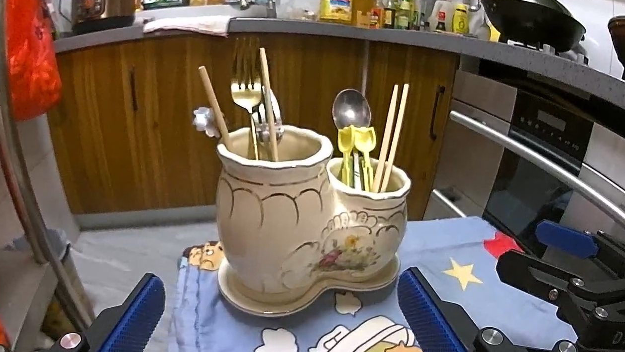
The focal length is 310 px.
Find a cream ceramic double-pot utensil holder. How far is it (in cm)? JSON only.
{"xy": [307, 231], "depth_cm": 21.5}
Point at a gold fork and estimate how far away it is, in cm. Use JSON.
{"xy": [245, 86], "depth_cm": 25.3}
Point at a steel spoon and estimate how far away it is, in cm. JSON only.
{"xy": [352, 108], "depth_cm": 29.1}
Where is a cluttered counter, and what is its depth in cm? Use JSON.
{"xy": [332, 26], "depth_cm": 94.8}
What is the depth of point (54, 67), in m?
0.649
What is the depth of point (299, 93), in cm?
106.5
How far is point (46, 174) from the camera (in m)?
0.859
